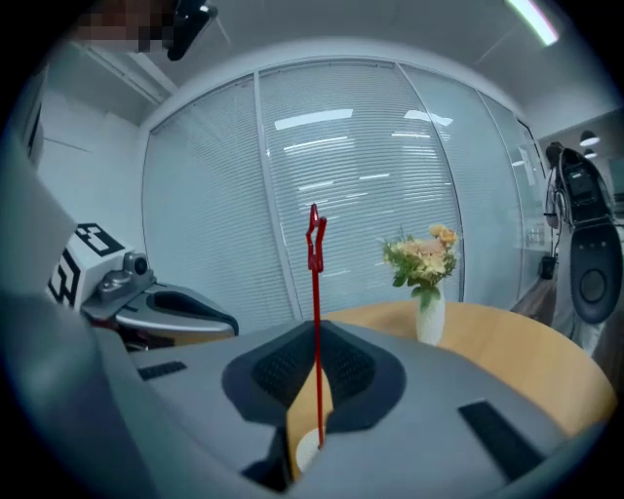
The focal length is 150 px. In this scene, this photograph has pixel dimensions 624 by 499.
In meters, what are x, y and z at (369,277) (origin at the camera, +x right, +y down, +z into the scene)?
(0.281, 0.150, 0.718)

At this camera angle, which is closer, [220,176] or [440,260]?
[440,260]

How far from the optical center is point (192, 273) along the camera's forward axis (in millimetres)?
740

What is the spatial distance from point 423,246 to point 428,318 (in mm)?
169

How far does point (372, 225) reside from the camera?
0.699 m

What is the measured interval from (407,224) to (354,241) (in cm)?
30.0

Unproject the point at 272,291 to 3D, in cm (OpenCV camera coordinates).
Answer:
(-21.8, 23.1, 73.9)

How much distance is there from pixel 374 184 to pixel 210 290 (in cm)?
109.0

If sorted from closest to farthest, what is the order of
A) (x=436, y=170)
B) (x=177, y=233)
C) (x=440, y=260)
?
(x=440, y=260) → (x=436, y=170) → (x=177, y=233)

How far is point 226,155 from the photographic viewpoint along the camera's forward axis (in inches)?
26.89

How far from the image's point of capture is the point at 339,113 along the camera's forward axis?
0.656 metres

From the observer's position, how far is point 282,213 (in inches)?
27.84

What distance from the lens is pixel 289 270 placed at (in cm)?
72.4

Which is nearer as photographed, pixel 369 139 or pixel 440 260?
pixel 440 260

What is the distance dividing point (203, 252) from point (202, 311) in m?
0.790

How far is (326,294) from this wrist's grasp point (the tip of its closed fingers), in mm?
657

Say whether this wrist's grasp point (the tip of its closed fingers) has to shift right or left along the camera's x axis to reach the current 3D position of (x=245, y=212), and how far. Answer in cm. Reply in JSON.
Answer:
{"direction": "left", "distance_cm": 34.7}

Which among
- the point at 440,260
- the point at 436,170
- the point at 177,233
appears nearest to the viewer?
the point at 440,260

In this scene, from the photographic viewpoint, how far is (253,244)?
71.8 centimetres

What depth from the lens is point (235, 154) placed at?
682mm

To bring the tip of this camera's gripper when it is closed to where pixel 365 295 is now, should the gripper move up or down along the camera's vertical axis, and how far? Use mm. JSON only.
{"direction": "down", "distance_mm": 197}

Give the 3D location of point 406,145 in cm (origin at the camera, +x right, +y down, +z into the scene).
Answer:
(52.1, -58.0, 65.3)

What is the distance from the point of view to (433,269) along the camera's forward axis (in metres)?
0.246

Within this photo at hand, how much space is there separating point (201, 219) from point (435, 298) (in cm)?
105.1

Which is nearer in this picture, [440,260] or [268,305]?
[440,260]

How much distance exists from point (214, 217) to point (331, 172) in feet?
2.195

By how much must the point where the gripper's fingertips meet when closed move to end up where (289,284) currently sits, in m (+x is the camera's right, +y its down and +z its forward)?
(-0.119, 0.131, 0.621)
